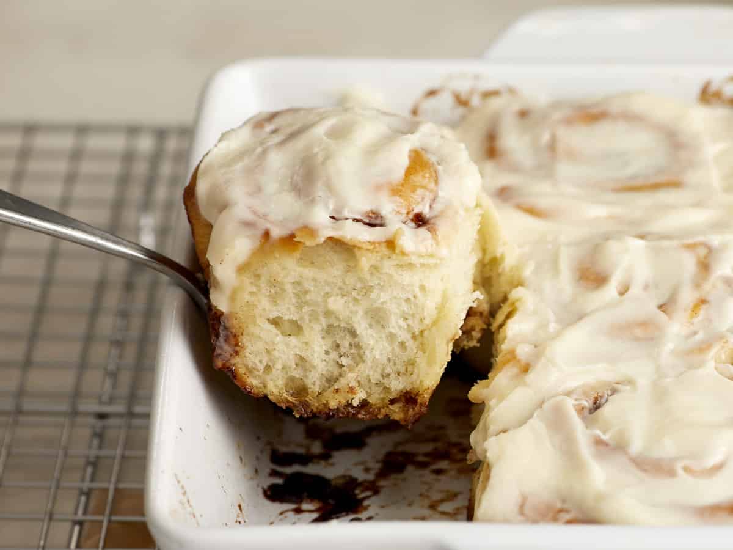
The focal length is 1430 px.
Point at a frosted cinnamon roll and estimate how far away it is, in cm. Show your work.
Location: (341, 257)
Edge pixels: (301, 110), (382, 415)
Size in the image = √((382 − 301)² + (415 − 110)²) = 316 px
Real size ≈ 8.3 cm
Depth = focal length × real size / size in the image = 1430 × 8.3 / 316 = 37.6 cm
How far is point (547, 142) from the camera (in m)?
0.446
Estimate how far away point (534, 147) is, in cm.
44.5
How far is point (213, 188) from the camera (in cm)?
38.2
